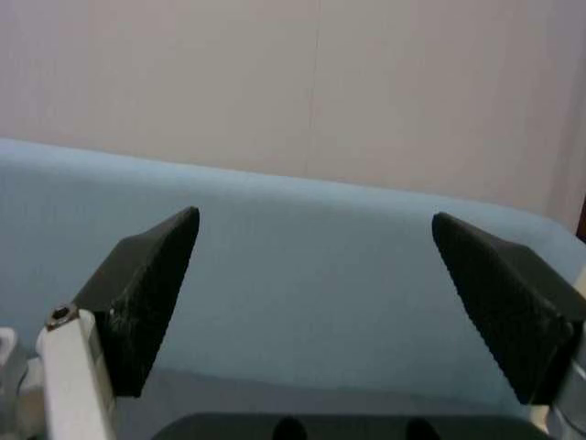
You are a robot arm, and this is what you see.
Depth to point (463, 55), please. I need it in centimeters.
Approx. 45.0 centimeters.
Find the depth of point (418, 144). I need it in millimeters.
Approx. 475 millimeters.
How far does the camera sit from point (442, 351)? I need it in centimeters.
Approx. 42.0 centimeters.
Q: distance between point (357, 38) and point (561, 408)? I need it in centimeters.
Approx. 44.1 centimeters.
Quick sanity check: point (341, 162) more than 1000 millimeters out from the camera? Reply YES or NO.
NO.
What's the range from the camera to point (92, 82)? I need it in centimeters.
Approx. 45.7 centimeters.
